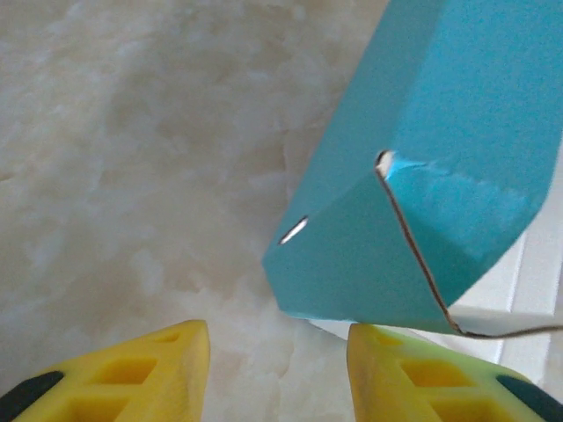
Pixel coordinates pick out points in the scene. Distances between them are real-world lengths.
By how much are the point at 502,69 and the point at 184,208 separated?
0.573ft

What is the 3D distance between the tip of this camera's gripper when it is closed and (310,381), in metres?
0.107

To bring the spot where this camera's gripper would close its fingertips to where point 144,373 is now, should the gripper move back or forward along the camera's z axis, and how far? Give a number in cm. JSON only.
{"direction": "back", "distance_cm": 2.1}

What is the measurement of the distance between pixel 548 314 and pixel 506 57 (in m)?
0.219

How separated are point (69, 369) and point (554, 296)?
0.898ft

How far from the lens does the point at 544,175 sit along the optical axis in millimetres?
57

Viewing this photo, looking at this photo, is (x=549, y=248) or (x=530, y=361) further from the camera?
(x=549, y=248)

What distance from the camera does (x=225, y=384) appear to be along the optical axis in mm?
177

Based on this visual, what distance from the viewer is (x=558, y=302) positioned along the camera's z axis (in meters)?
0.222

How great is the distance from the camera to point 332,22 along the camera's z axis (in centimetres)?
28.9

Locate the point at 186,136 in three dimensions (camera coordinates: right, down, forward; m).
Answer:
(-0.058, -0.051, 0.227)

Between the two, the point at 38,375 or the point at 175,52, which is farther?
the point at 175,52

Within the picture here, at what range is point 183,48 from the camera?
254 mm

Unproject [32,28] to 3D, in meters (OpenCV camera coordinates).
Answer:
(-0.169, -0.130, 0.239)

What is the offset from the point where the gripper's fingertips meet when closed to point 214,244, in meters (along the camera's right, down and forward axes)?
(-0.037, -0.016, 0.109)

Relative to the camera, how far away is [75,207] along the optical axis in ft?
0.649

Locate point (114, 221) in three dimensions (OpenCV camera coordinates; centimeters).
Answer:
(-9.3, 0.4, 19.9)

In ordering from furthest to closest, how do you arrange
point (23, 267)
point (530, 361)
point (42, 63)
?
point (42, 63), point (530, 361), point (23, 267)

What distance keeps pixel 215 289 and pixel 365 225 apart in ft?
0.454

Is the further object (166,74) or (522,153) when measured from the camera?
(166,74)

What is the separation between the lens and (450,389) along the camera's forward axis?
6.0 centimetres

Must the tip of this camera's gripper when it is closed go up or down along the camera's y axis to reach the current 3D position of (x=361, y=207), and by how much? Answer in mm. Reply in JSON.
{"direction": "up", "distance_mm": 35}

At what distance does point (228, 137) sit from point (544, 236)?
23.0 centimetres

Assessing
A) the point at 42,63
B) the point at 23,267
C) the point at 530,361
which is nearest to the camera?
the point at 23,267

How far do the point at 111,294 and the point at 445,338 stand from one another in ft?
0.625

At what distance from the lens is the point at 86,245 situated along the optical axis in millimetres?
191

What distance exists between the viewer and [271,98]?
0.817 ft
